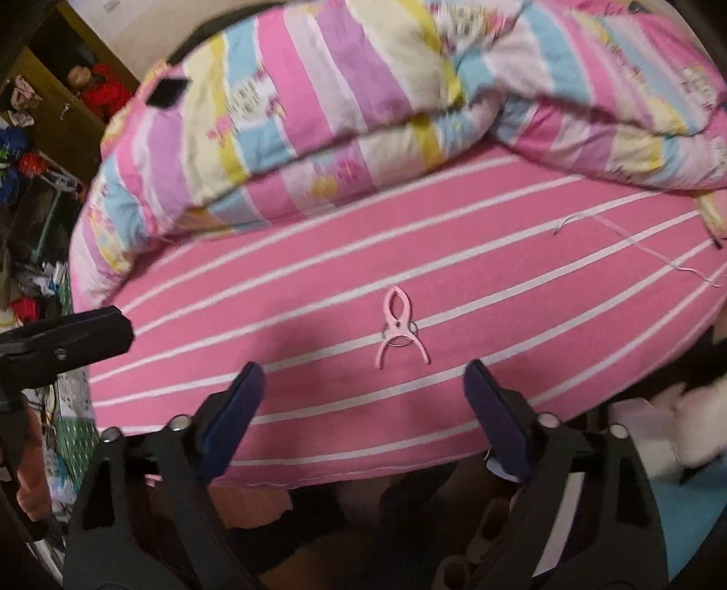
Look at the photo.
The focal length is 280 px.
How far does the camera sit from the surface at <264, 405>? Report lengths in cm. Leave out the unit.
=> 33.0
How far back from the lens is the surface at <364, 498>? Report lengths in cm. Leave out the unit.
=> 68.5
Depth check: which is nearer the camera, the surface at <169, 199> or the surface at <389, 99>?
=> surface at <389, 99>
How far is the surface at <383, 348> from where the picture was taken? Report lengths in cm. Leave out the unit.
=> 31.2
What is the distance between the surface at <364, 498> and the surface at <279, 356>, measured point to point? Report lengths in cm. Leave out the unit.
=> 65.2
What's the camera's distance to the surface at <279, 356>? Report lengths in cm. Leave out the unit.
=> 34.6
